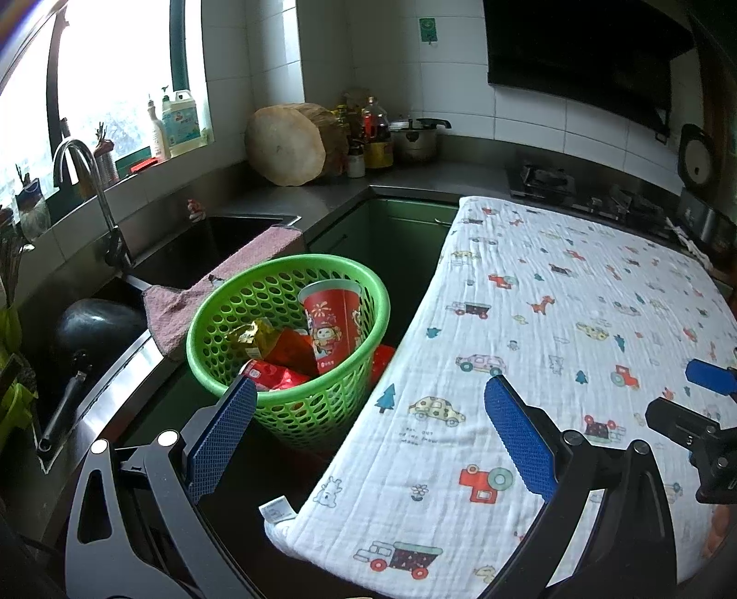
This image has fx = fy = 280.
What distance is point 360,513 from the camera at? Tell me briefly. The depth is 6.7 inches.
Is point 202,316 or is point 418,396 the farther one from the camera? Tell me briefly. I think point 202,316.
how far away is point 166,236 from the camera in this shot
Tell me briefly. 27.5 inches.
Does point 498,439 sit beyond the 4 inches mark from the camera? yes
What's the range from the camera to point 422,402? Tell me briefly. 9.8 inches or so.
